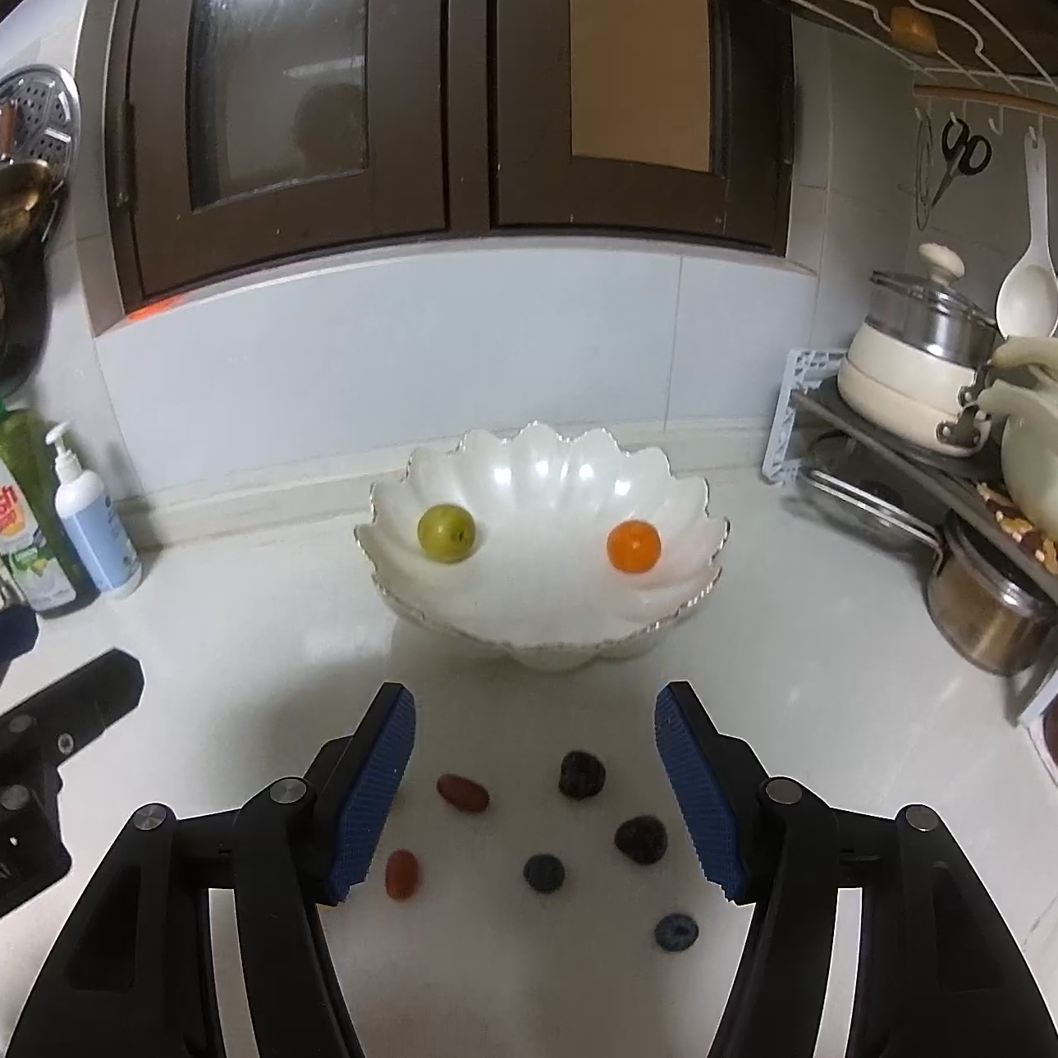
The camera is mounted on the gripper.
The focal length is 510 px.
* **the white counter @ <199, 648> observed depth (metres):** 0.354
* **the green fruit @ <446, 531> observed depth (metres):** 0.402
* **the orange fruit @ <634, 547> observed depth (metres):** 0.399
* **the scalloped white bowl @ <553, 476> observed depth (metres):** 0.489
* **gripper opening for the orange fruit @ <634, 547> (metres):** 0.045
